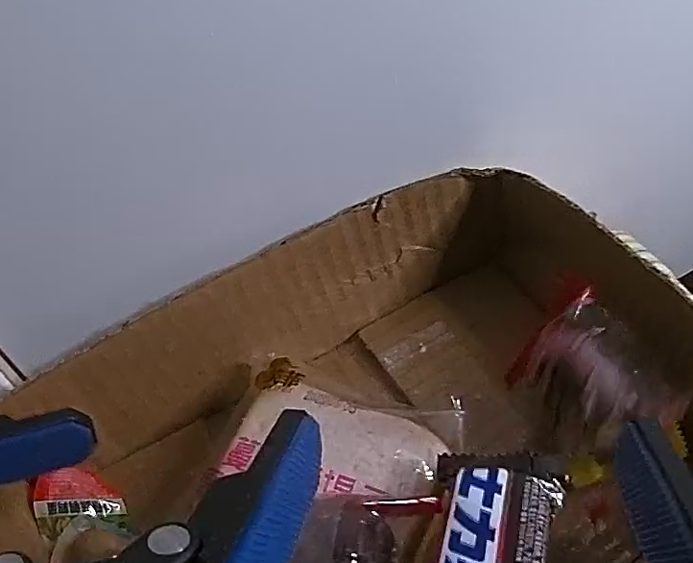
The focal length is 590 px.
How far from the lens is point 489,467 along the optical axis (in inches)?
6.42

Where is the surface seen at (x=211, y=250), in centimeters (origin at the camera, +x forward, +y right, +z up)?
(23.0, -5.4, 1.2)

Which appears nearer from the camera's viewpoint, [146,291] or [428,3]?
[428,3]

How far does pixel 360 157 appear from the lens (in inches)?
9.03

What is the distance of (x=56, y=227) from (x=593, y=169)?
257 mm

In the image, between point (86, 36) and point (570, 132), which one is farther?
point (570, 132)

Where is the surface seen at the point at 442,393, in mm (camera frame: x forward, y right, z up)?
(239, 39, -46)

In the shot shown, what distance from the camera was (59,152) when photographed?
18.0 cm

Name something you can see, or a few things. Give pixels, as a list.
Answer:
- red-edged clear pouch [594, 360]

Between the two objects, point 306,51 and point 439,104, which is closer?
point 306,51

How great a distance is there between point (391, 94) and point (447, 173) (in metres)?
0.048

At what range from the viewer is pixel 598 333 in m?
0.208

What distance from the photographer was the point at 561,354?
0.208 metres

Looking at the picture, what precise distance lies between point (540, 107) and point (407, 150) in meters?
0.068

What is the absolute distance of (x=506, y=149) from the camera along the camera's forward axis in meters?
0.257

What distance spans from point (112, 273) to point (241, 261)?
2.08 inches

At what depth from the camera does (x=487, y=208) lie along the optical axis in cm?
25.9

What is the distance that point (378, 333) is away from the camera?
0.862ft
